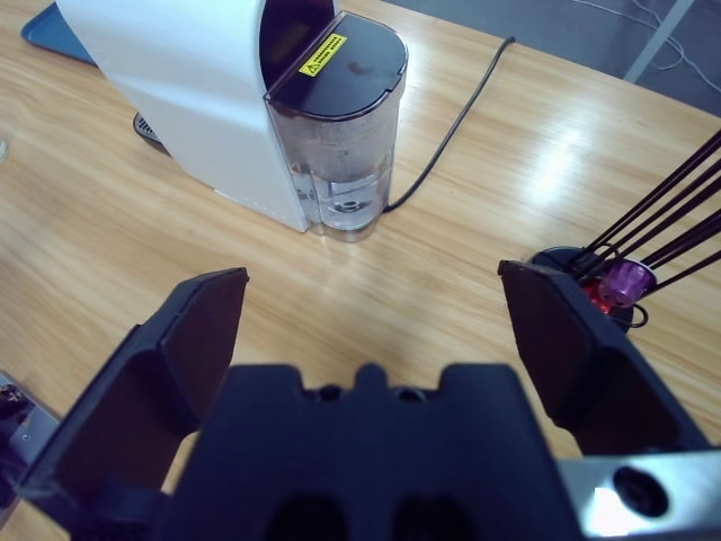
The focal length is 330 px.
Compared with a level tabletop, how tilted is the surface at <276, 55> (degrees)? about 46 deg
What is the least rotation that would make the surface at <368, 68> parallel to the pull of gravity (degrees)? about 89 deg
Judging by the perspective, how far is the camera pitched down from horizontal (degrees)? about 65 deg
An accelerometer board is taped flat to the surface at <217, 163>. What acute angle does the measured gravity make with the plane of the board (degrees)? about 1 deg
